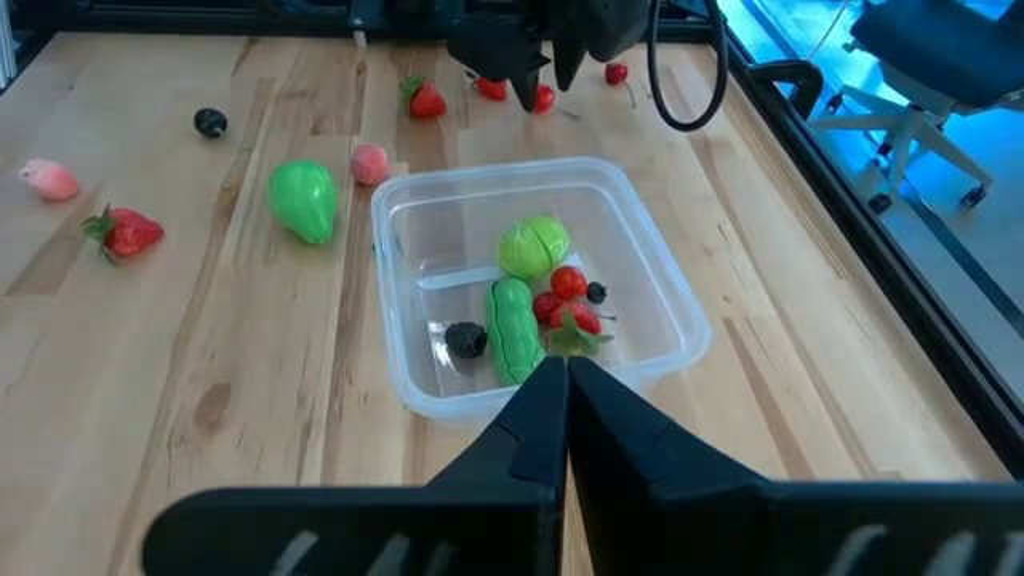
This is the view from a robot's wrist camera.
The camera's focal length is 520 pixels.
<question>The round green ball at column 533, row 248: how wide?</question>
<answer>About 5.3 centimetres across.</answer>
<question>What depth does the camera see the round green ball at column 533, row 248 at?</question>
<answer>The camera is 35.6 centimetres from the round green ball at column 533, row 248.</answer>
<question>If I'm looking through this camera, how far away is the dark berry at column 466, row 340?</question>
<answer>That's 32.4 centimetres.</answer>
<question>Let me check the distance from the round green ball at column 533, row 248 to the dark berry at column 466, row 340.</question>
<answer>That's roughly 8.0 centimetres.</answer>
